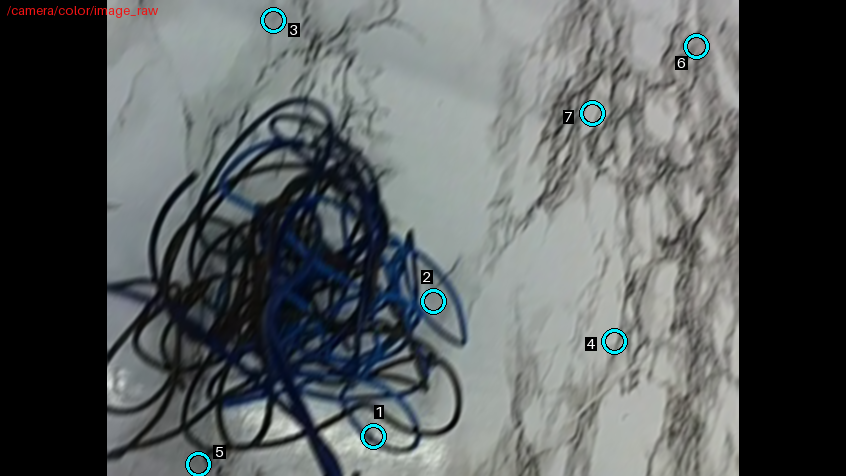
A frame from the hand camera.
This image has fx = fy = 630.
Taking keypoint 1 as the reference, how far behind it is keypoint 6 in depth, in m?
0.109 m
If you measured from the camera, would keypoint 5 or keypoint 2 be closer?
keypoint 5
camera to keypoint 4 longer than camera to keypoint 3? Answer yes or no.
yes
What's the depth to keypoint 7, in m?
0.287 m
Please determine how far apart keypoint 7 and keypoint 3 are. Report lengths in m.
0.152 m
